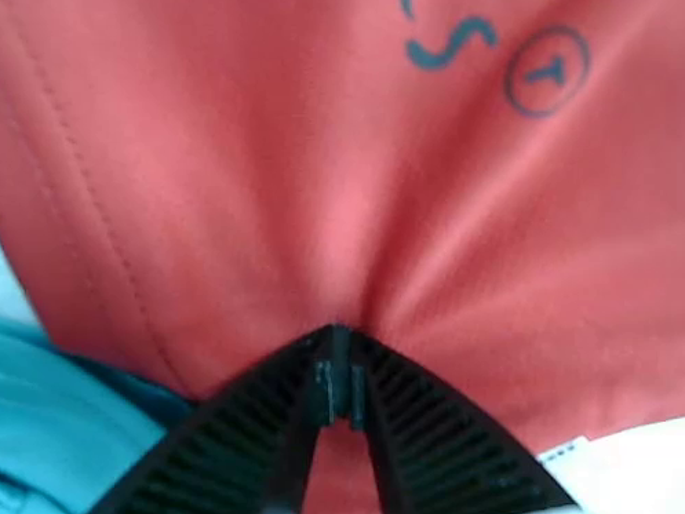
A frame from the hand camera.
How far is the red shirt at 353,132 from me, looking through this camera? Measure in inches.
4.4 inches

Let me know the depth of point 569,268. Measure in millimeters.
123 millimeters

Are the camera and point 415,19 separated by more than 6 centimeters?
Yes

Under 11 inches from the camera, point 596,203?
Yes

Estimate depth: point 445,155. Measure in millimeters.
115 millimeters

